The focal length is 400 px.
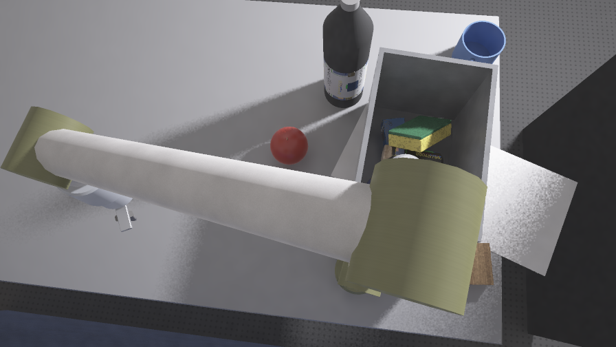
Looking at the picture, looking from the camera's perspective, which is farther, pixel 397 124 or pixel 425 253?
pixel 397 124

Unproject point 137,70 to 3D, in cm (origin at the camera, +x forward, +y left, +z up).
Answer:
(96.2, 40.8, 24.6)

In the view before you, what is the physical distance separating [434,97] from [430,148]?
0.117m

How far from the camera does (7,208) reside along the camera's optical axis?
886mm

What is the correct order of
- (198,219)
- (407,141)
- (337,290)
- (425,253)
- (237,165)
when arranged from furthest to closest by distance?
1. (198,219)
2. (337,290)
3. (407,141)
4. (237,165)
5. (425,253)

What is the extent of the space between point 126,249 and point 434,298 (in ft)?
2.596

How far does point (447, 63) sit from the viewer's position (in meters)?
0.688

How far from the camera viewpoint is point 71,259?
2.785ft

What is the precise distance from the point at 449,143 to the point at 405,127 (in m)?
0.173

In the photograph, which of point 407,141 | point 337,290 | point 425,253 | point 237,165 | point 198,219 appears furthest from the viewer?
point 198,219

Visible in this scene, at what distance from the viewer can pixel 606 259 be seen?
101.6 centimetres

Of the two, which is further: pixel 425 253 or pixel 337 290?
pixel 337 290

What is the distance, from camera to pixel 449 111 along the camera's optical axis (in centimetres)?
85.0

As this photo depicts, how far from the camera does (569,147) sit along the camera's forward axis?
4.030 ft

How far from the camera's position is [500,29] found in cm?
85.6

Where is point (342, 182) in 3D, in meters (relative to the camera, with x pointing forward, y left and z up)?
(0.258, -0.022, -0.006)

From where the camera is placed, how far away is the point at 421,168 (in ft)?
0.721

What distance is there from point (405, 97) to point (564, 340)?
35.14 inches

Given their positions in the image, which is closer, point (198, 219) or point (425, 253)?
point (425, 253)

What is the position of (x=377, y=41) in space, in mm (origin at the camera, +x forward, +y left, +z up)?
(950, -165, 310)

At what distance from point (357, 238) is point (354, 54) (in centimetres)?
53.0

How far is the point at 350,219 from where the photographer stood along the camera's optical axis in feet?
0.775

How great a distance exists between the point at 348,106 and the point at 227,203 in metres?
0.657
